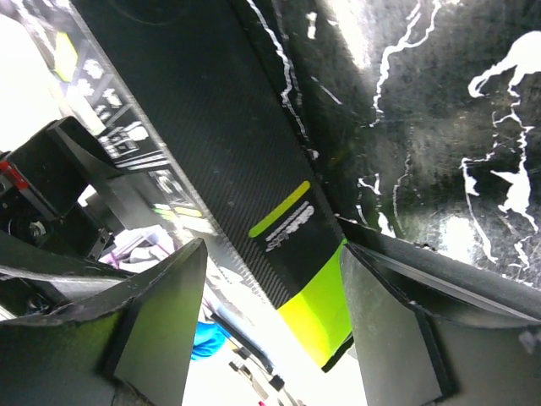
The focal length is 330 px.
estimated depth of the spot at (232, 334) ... 68 cm.
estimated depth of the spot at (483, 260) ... 12 cm.
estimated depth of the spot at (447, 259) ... 13 cm.
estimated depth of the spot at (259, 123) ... 14 cm.
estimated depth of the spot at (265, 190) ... 14 cm.
